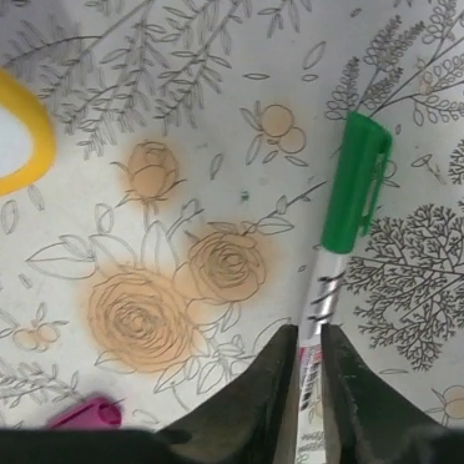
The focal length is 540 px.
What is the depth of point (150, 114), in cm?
16.8
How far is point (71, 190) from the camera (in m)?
0.180
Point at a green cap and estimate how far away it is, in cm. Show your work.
Position in the image: (367, 139)
Endpoints: (341, 254), (372, 120)
Apparent size = sqrt((372 - 341)^2 + (254 - 120)^2) = 138 px
True size ≈ 4.3 cm
Depth = focal length * true size / apparent size = 540 * 4.3 / 138 = 16.8 cm
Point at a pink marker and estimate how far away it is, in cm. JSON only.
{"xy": [91, 414], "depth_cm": 21.0}
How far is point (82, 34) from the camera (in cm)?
16.0
